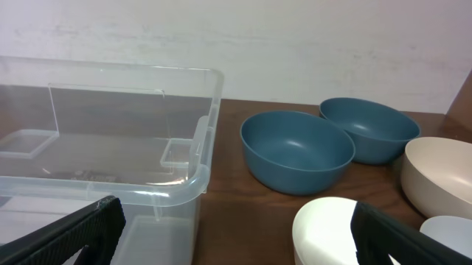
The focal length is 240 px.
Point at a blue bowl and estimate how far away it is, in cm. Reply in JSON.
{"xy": [299, 149], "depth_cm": 42.6}
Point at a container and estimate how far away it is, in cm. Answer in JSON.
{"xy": [108, 124], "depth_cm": 41.7}
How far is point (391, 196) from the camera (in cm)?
34.6
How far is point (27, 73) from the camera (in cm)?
37.6
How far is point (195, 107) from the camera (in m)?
0.393
